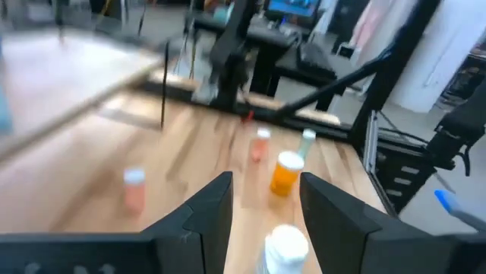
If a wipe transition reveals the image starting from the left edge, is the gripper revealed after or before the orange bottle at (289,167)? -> before
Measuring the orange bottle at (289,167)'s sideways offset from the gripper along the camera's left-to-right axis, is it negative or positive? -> positive
